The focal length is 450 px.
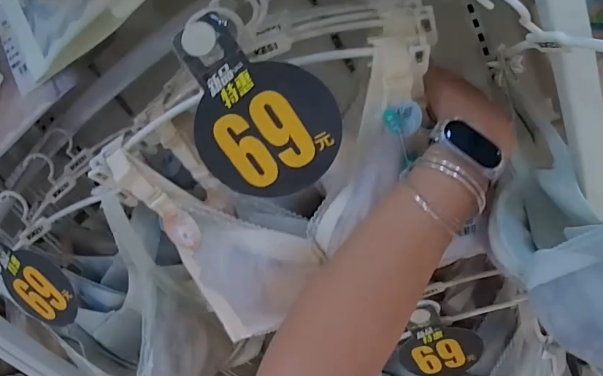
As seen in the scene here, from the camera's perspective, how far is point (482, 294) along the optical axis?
1.865 ft

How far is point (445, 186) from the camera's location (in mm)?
294

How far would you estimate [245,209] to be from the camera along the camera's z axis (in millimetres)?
409

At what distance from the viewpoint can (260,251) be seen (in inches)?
13.53

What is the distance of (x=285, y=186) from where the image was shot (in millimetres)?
322

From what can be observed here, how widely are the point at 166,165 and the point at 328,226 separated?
265 mm

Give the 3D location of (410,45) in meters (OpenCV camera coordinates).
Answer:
(0.070, -0.102, 0.300)

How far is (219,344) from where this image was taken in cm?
49.1

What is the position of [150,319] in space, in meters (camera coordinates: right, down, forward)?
(-0.165, 0.127, 0.444)

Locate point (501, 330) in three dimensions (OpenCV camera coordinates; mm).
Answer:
(243, 172, 491)

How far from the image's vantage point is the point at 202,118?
29.5cm

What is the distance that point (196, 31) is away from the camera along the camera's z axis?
0.261m

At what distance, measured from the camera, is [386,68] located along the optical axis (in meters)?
0.307
